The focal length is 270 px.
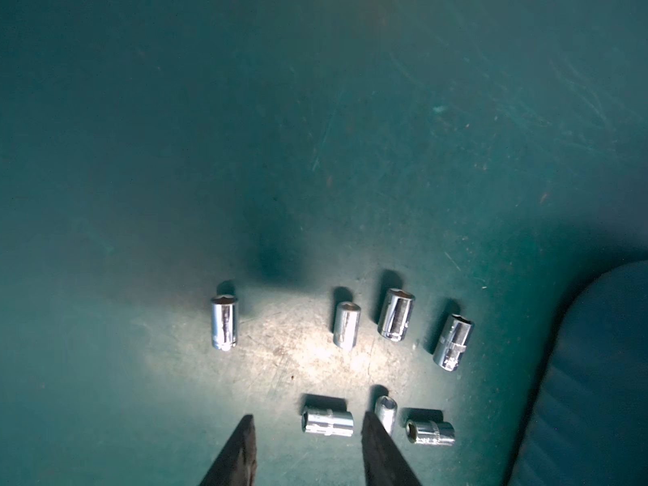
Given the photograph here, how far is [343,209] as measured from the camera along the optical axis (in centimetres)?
12.1

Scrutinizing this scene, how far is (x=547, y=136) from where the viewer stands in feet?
0.433

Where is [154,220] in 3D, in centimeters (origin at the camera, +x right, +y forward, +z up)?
(-6.9, 10.7, 0.8)

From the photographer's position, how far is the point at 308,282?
0.126 m

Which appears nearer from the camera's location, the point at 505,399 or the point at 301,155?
the point at 301,155

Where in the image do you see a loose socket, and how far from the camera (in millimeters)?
(327, 422), 139 millimeters

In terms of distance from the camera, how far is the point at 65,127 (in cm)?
9.4

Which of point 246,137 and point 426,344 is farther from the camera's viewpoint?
point 426,344

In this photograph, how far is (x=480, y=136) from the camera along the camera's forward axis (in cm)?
12.6

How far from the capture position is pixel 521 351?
0.531 ft

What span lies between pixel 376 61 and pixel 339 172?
42 millimetres

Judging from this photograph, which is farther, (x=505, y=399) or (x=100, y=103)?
(x=505, y=399)

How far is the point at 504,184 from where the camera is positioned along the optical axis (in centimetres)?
13.4

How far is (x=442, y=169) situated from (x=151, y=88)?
12.1 centimetres

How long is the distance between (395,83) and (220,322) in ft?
0.385

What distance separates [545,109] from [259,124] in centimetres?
12.6

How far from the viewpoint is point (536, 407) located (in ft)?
0.542

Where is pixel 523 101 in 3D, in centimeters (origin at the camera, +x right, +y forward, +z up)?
(8.7, 12.6, 5.8)
